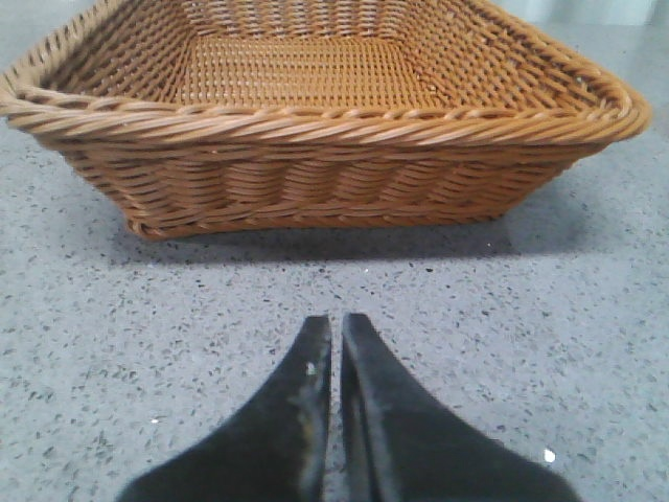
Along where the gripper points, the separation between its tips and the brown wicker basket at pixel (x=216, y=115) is 7.1 cm.
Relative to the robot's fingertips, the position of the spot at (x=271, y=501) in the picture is lower.
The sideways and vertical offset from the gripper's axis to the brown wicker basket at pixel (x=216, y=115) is 3.7 cm to the left and 4.8 cm up.
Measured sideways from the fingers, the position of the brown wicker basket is 3.7 cm to the left.
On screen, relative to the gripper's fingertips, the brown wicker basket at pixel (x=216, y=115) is higher.
